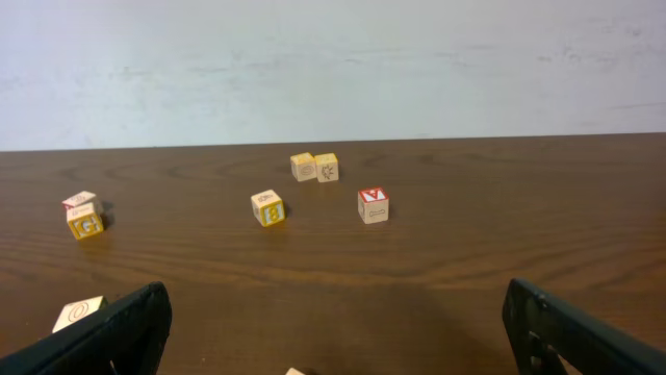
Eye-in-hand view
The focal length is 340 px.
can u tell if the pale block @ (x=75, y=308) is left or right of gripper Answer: Left.
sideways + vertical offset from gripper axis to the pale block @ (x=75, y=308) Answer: 21.4 cm to the left and 13.9 cm down.
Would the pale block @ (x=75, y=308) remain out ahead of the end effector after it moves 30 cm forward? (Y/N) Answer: N.
